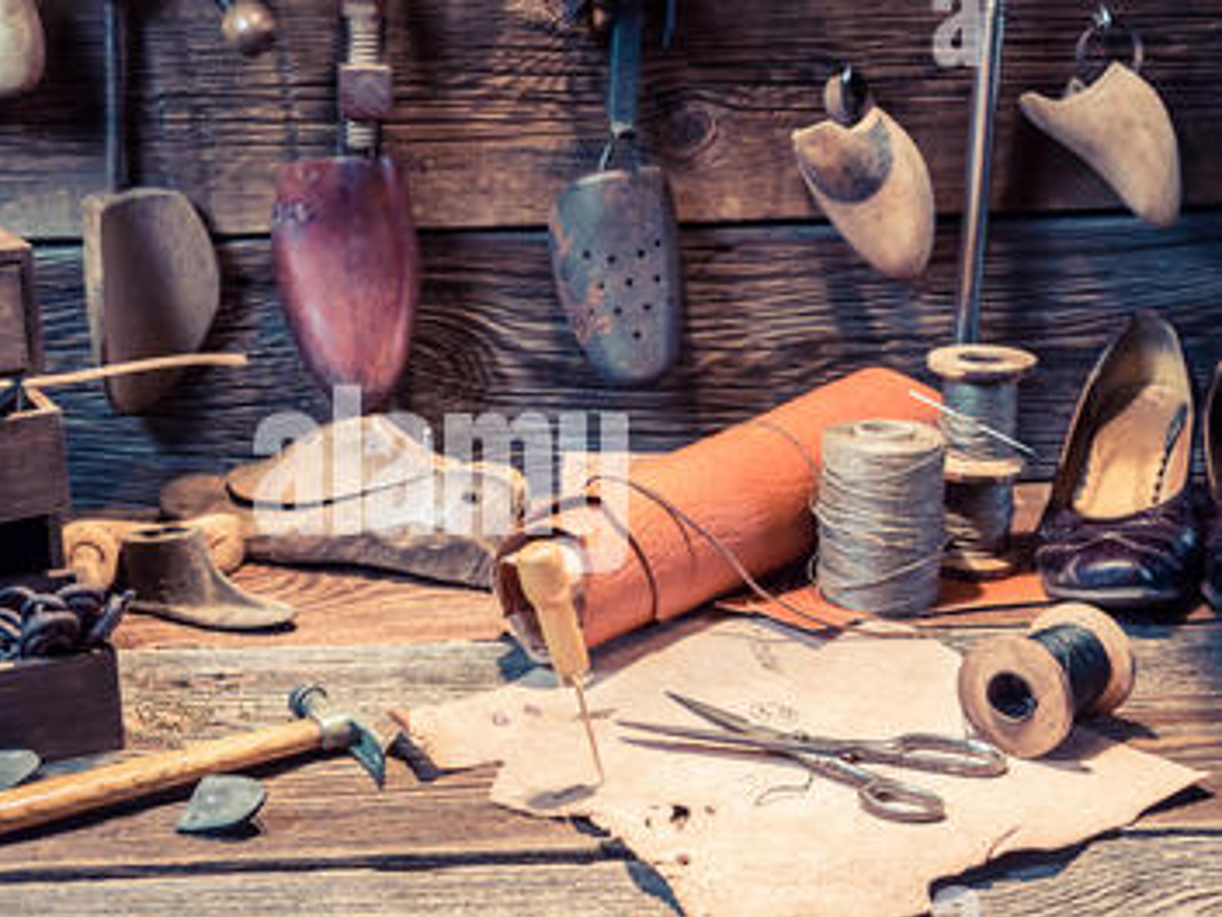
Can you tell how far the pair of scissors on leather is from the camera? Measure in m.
1.29 meters
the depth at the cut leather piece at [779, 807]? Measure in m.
1.26 meters
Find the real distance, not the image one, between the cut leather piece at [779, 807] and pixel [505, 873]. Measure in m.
0.14 meters
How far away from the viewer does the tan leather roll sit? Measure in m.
1.48 meters
